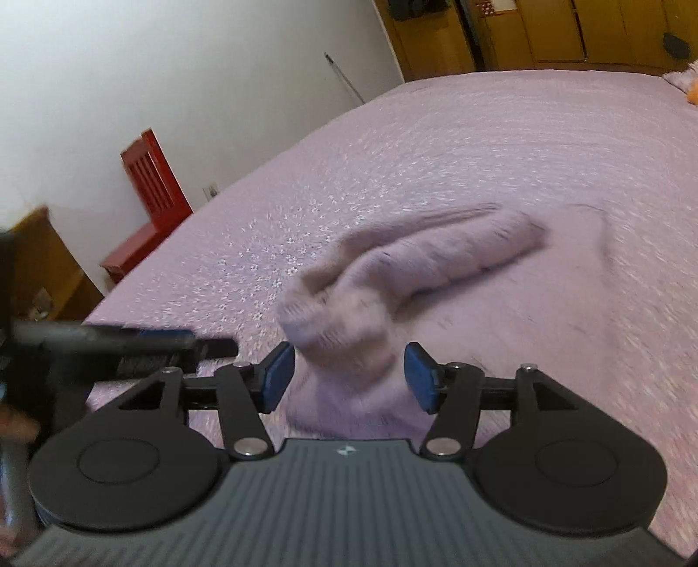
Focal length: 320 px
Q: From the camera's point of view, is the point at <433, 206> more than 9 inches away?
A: Yes.
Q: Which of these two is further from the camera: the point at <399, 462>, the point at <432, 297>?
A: The point at <432, 297>.
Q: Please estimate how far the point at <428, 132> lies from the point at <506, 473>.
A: Approx. 26.0 inches.
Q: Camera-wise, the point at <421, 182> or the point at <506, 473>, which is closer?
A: The point at <506, 473>.
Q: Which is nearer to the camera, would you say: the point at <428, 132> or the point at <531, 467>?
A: The point at <531, 467>.
